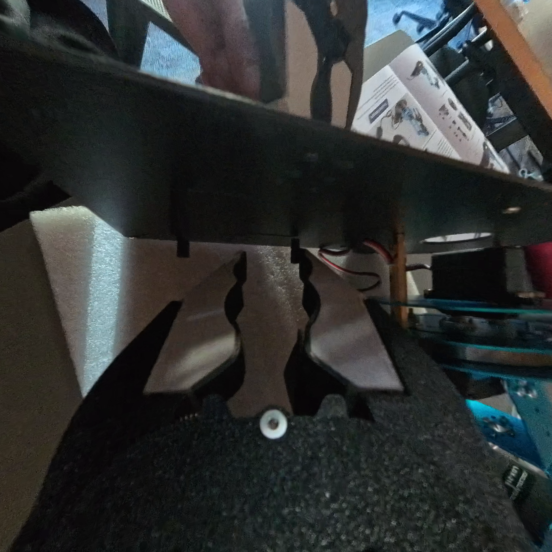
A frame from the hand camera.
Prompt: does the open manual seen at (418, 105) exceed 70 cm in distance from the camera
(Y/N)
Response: N

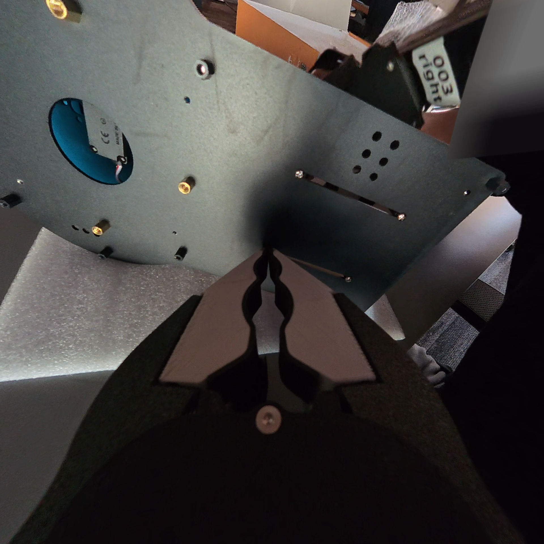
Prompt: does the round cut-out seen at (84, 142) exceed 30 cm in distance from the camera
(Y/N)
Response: N

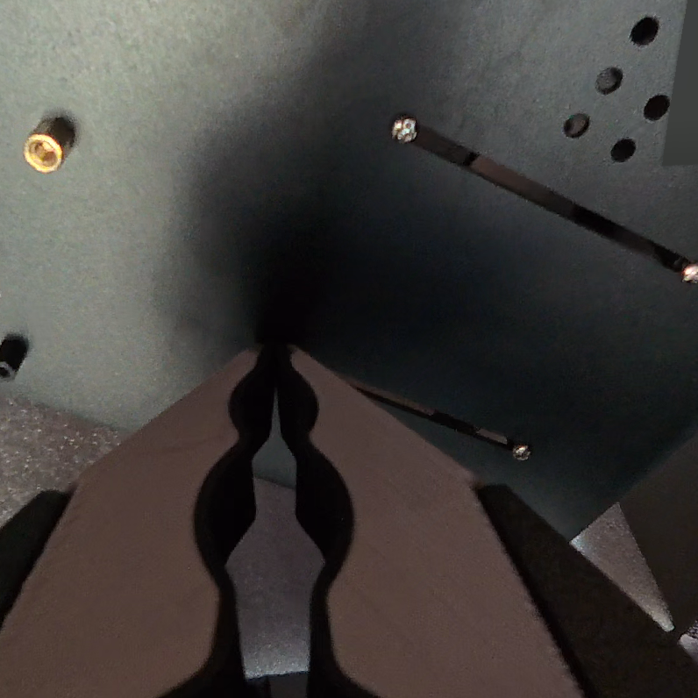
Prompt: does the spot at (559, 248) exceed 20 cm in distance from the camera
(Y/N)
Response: N

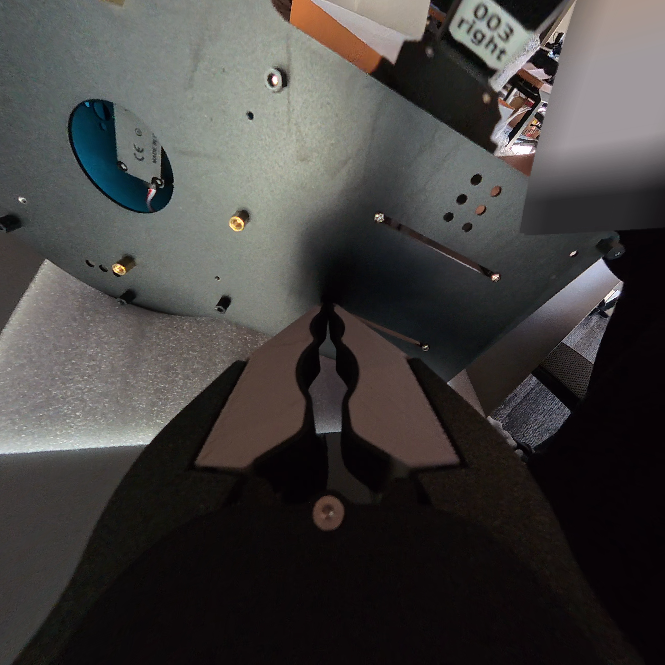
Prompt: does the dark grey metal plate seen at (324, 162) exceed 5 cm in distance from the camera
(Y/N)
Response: Y

